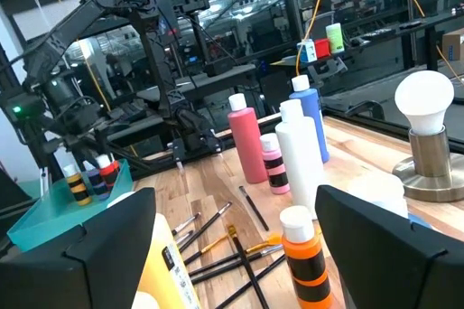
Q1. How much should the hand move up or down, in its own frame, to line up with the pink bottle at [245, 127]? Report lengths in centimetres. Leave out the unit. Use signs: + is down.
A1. 9.4

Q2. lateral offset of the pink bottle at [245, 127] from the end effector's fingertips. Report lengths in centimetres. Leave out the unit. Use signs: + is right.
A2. 4.3

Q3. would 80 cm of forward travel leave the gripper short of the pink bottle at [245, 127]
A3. no

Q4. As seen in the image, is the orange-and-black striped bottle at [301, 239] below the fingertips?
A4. yes

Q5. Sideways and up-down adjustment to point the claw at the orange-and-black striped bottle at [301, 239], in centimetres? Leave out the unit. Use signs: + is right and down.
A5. 6.3, 10.5

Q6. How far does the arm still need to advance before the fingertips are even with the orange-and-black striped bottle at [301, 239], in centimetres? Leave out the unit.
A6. 10.9

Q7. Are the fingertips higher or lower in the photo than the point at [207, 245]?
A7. higher

